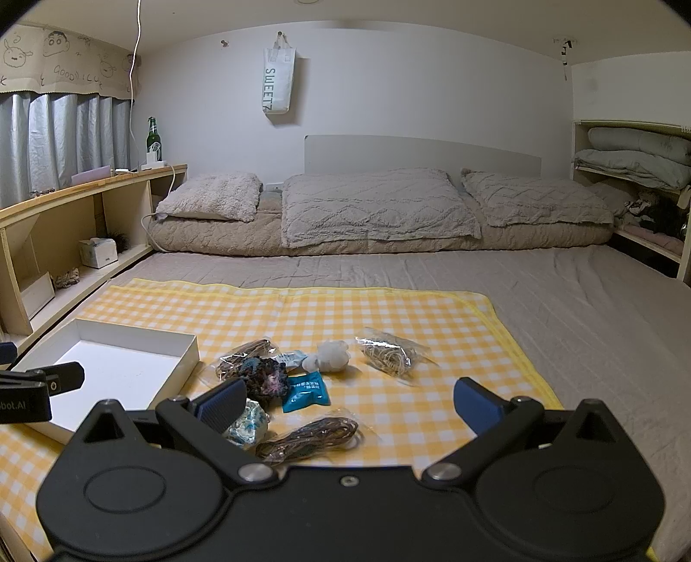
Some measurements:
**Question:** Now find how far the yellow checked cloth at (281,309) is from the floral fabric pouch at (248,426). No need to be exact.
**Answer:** about 0.40 meters

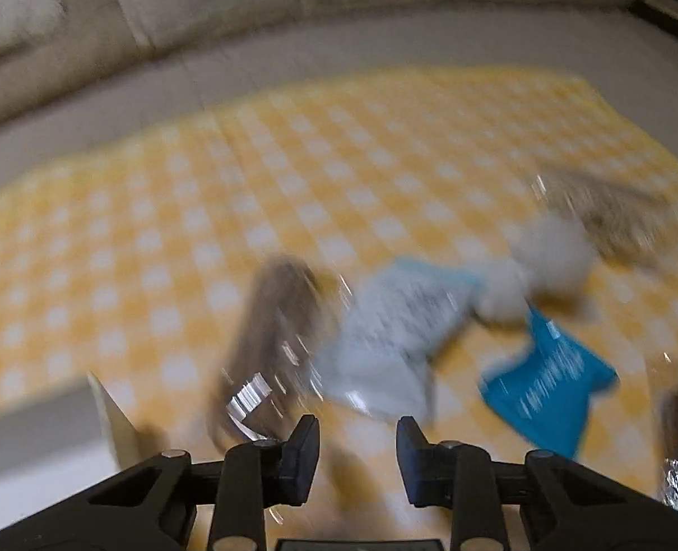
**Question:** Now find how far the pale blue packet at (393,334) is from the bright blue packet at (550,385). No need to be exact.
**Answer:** about 0.08 meters

